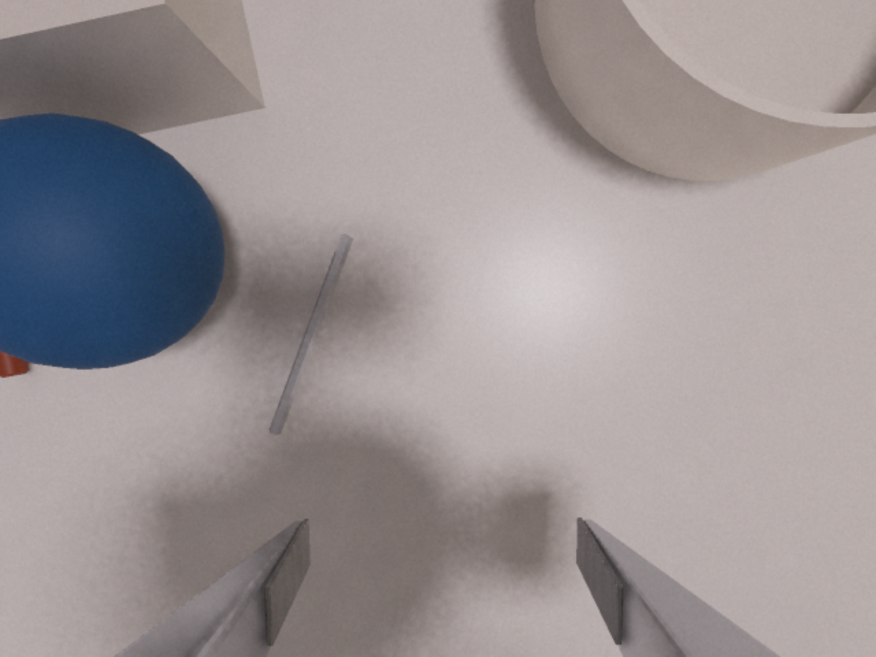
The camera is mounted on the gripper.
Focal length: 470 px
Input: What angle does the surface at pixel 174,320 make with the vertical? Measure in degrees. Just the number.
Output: 11
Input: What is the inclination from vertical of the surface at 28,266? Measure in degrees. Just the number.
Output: 67
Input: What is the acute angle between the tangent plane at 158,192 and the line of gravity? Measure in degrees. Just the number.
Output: 27
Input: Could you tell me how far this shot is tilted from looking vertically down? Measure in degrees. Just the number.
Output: 4
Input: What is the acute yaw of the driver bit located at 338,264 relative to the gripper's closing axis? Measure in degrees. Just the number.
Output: 68
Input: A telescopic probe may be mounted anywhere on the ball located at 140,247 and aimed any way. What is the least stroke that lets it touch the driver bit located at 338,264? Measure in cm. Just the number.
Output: 3.0
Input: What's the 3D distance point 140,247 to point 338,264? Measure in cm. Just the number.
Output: 6.1
